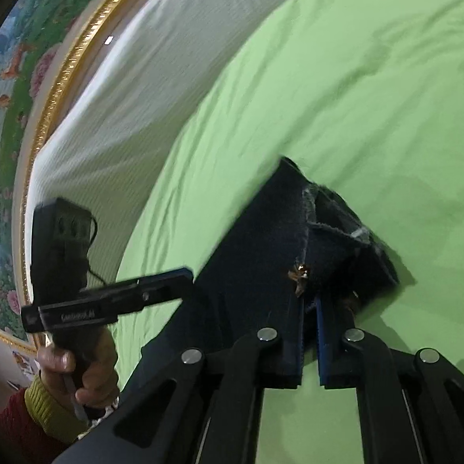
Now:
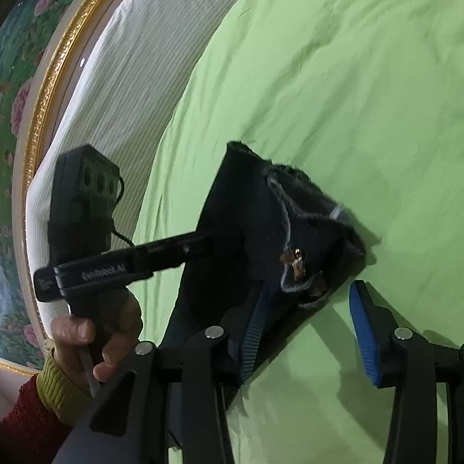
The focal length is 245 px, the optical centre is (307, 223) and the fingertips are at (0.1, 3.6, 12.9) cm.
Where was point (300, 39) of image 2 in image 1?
[346, 63]
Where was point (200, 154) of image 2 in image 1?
[224, 155]
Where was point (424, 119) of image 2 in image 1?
[463, 171]
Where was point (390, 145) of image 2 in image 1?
[429, 189]
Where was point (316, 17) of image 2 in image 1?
[364, 45]
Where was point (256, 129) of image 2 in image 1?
[293, 144]
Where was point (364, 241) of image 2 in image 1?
[396, 270]
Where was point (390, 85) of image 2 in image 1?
[434, 132]
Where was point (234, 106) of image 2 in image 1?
[269, 116]
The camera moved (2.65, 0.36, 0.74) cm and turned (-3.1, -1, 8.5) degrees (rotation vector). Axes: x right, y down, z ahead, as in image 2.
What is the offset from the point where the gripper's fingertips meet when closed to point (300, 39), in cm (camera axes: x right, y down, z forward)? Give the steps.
In image 1: (346, 63)
Lens distortion: too large to triangulate
Depth by eye ≈ 20.2 cm
Right of the camera ≈ -0.7 cm
Down from the camera ≈ -19.2 cm
From the fingertips = (right, down, depth) - fingertips = (-0.7, -19.2, 20.2) - (0.1, 3.6, 12.9) = (-0.8, -22.8, 7.3) cm
Between the fingers? no
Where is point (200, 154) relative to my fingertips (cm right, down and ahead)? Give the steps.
In image 1: (224, 155)
Lens distortion: too large to triangulate
Depth by eye ≈ 30.5 cm
Right of the camera ≈ -14.7 cm
Down from the camera ≈ -9.5 cm
From the fingertips = (right, down, depth) - fingertips = (-14.7, -9.5, 30.5) - (0.1, 3.6, 12.9) = (-14.8, -13.1, 17.6) cm
Between the fingers? no
